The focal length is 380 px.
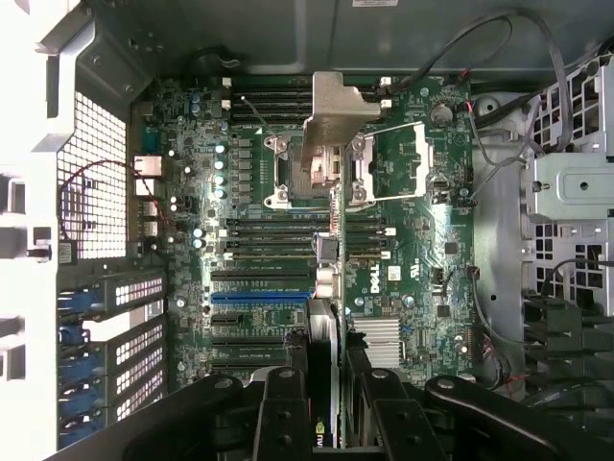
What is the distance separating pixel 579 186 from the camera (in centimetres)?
27.0

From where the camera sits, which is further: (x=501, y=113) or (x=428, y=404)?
(x=501, y=113)

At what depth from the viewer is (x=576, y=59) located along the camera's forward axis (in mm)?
325

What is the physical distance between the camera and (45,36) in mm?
208

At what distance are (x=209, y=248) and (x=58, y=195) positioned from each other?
6.07 inches

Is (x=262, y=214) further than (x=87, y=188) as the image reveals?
Yes

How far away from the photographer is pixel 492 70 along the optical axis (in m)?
0.344

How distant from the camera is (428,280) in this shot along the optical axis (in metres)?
0.347

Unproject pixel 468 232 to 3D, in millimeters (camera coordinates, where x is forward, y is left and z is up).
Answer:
(349, -151, 2)

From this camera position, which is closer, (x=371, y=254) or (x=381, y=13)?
(x=381, y=13)

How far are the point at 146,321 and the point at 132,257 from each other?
2.17 inches

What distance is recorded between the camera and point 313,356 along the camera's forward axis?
14.1cm

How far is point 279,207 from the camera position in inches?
13.71

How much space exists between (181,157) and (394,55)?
21.0cm

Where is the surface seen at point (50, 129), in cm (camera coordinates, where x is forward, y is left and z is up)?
(21.7, 14.9, 6.2)

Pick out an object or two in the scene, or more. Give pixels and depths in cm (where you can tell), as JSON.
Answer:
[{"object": "green motherboard", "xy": [421, 268], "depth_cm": 34.8}, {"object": "silver bracket", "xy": [331, 116]}, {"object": "thin flat green-and-black gpu", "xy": [327, 246]}]

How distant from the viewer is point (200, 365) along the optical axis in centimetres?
34.7

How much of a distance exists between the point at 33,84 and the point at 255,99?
17.6cm
